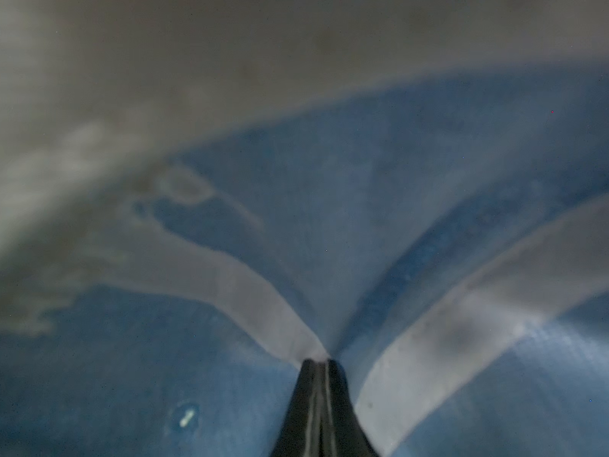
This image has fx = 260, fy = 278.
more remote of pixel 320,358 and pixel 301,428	pixel 320,358
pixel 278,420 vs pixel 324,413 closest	pixel 324,413
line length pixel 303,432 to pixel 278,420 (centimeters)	10.1
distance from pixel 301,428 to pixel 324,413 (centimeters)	0.8
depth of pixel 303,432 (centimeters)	6.4
